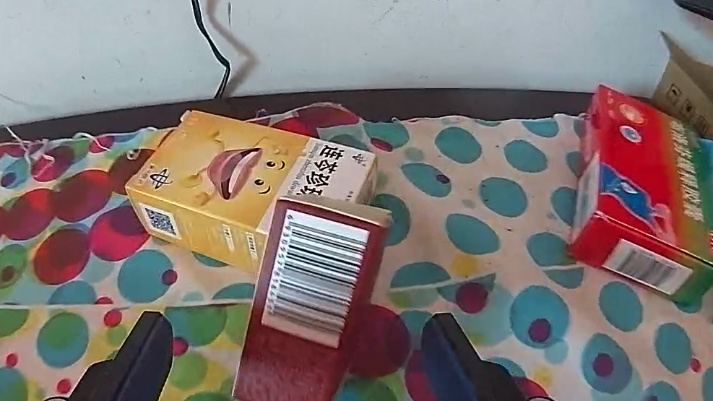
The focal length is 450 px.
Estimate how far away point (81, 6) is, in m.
0.17
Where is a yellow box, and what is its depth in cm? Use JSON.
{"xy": [207, 191], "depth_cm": 14.5}
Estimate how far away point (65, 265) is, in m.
0.16
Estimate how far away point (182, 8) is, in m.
0.18
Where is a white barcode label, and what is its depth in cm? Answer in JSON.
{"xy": [628, 260], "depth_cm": 13.4}
